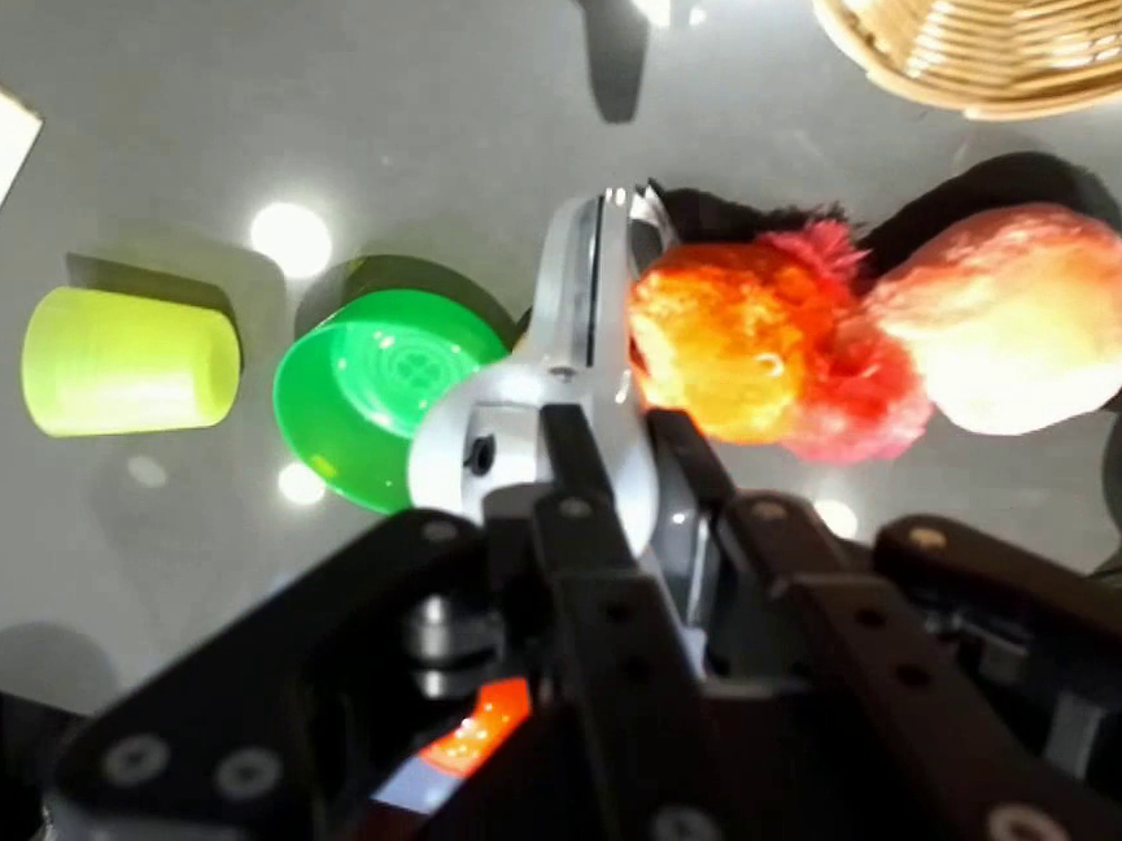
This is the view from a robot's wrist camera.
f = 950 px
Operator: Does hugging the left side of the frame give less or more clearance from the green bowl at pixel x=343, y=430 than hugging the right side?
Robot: Less.
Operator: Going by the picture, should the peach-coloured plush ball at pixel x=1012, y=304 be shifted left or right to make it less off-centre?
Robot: Left.
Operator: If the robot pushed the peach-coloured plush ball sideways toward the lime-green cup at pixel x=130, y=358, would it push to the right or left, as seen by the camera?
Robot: Left.
